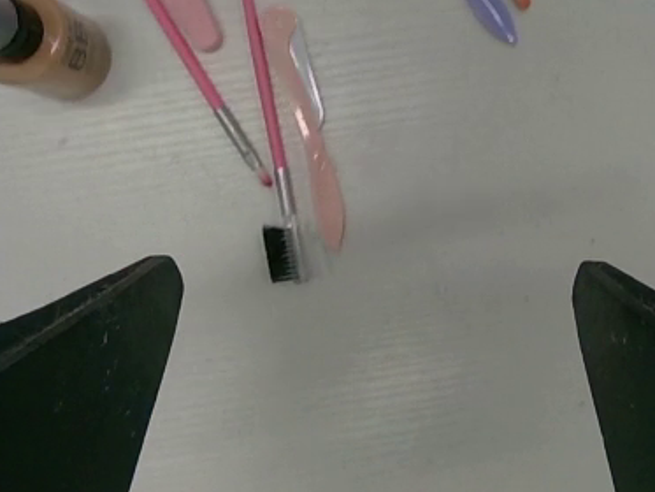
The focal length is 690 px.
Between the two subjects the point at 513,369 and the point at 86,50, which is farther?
the point at 513,369

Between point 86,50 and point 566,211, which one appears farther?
point 566,211

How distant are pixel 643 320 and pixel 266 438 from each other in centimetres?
22.3

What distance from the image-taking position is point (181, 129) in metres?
0.291

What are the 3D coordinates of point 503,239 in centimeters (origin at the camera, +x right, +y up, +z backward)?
(7.7, 0.3, -29.6)

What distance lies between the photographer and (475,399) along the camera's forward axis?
30.2 cm

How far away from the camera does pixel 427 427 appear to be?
0.303 metres

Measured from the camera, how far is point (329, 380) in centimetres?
30.1

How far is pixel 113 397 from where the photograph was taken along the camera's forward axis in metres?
0.123

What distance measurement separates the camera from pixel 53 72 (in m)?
0.246

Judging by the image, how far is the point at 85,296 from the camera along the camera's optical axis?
0.122 metres

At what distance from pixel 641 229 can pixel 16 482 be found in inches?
10.74

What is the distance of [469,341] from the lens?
300mm

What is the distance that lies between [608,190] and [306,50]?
146 mm

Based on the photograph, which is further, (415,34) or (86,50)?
(415,34)

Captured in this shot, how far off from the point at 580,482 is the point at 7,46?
28.6 cm

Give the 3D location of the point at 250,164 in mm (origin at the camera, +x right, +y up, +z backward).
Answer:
(-32, 34, -290)

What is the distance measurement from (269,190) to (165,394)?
9.6 centimetres

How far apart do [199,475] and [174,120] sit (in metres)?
0.150

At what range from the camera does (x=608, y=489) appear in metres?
0.307

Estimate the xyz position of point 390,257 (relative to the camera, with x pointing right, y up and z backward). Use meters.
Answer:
(0.028, -0.005, -0.296)
